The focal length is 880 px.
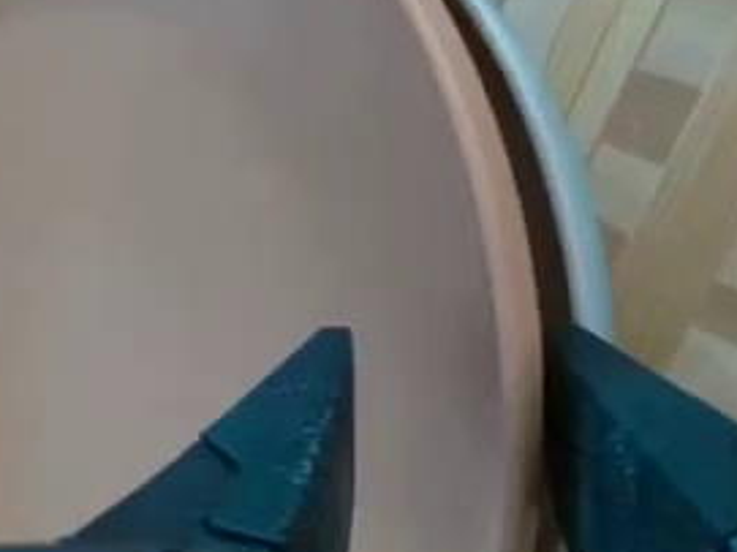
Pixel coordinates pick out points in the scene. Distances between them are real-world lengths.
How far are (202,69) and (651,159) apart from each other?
0.657 ft

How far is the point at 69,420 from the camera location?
186mm

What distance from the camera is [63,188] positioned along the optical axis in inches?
7.07

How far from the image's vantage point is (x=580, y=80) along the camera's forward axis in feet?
0.488

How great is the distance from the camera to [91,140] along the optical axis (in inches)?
6.83

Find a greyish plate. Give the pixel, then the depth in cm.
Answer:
(564, 240), 11.0 cm

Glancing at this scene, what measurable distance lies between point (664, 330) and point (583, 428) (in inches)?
2.54

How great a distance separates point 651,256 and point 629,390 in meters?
0.066

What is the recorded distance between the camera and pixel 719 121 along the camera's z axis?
0.139 meters

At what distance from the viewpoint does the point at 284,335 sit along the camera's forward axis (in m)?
0.151

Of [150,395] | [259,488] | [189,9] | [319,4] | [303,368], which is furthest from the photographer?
[150,395]

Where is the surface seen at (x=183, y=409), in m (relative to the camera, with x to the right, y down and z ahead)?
(-0.035, 0.025, 0.168)

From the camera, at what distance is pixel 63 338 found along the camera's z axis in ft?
0.607

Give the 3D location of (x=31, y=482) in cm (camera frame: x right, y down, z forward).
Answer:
(-7.2, 4.4, 19.2)

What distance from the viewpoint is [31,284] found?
0.189 m

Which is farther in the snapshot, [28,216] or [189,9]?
[28,216]

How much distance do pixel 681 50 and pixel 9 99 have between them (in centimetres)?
22.2

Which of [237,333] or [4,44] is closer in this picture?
[237,333]
